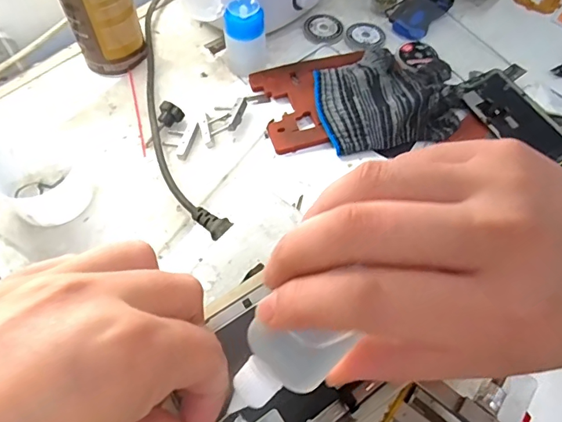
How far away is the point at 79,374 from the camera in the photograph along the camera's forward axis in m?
0.12

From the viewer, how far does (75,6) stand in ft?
1.42

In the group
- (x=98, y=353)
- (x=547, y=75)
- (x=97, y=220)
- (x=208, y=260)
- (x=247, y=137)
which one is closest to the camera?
(x=98, y=353)

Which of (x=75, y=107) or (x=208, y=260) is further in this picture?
(x=75, y=107)

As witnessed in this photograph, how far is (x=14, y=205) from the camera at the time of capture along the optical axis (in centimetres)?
39.2

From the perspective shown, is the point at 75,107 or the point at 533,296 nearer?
the point at 533,296

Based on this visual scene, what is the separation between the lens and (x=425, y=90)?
1.484 ft

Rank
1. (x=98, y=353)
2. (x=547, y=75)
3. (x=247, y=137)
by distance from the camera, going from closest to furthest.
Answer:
(x=98, y=353), (x=247, y=137), (x=547, y=75)

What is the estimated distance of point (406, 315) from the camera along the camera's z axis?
0.439 ft

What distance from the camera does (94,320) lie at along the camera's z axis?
13.1cm

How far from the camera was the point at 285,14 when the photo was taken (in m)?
0.50

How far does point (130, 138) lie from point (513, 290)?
1.302 feet

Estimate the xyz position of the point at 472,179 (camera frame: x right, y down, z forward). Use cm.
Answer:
(6.4, -1.0, 14.8)

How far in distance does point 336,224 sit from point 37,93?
1.487 feet

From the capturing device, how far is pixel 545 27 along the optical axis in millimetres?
556

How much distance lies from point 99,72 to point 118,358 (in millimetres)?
441

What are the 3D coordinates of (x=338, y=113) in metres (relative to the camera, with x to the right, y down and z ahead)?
(0.059, -0.098, 0.454)

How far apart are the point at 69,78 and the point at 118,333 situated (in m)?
0.44

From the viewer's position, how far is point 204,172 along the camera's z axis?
43.6 centimetres

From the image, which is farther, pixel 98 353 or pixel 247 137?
pixel 247 137

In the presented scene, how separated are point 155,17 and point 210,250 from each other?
0.37m

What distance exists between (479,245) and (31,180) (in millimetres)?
392

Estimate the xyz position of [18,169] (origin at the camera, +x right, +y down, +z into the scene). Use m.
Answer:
(-0.227, -0.037, 0.419)
